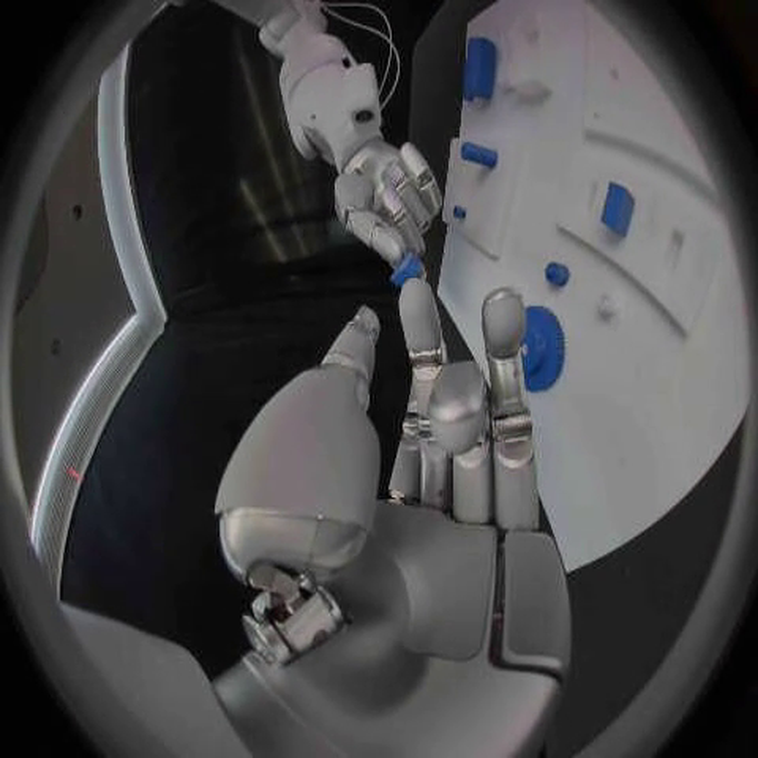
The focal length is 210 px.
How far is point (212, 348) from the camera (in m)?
0.97
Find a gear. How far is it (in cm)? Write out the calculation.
Location: (544, 349)
Edge pixels: (544, 307), (544, 390)
Apparent span = 390 - 307 = 83 px
Actual span: about 5.5 cm
Depth = focal length * actual span / apparent span = 210 * 5.5 / 83 = 13.9 cm
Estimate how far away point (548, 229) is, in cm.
12.7
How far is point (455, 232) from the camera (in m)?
0.29
